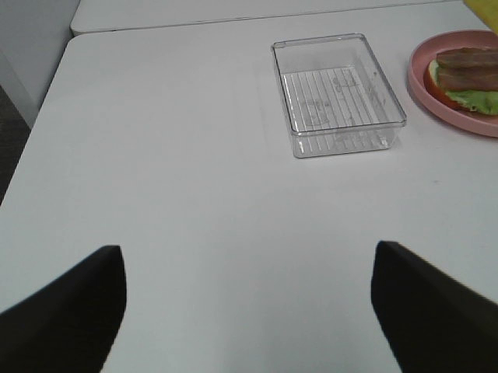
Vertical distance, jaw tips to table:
24.2 centimetres.
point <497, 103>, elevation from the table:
2.0 centimetres.
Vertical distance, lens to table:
35.5 centimetres.
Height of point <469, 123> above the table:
1.6 centimetres.
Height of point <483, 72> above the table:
3.3 centimetres.
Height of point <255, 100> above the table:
0.0 centimetres.
